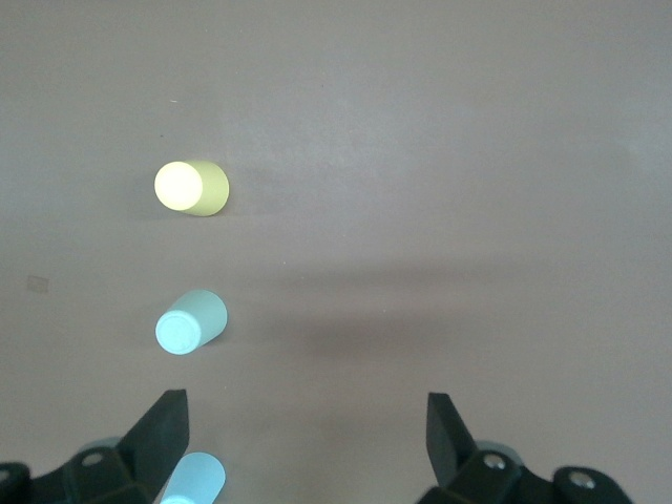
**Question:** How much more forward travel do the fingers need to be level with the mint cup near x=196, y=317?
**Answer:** Estimated 13 in.

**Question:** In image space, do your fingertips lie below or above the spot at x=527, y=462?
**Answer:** In the image, the fingertips are above the spot at x=527, y=462.

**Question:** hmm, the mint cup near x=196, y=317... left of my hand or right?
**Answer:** Left, as far as I can tell.

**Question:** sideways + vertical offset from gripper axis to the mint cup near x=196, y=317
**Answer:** The gripper should go 6 in to the left and 2 in down.

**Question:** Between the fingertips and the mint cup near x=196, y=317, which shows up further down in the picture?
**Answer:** The fingertips are further down in the picture.

